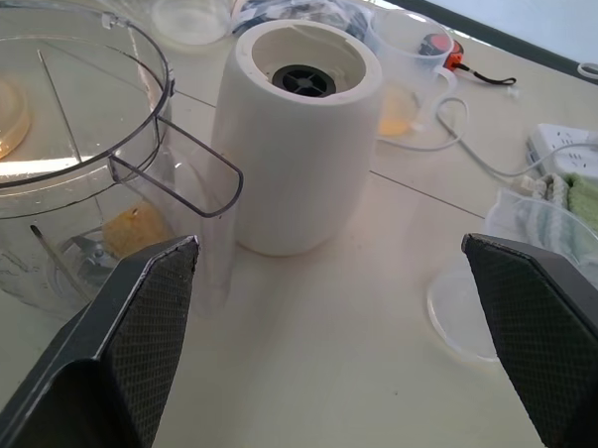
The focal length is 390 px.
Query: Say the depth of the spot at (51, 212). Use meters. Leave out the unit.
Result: 0.149
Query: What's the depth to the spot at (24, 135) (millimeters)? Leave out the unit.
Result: 374
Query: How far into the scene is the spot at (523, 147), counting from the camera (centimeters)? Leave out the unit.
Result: 50.0
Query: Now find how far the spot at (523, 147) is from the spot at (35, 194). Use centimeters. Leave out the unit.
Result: 53.2
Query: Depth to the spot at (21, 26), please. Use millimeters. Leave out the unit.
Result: 200
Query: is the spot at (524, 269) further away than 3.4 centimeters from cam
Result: yep
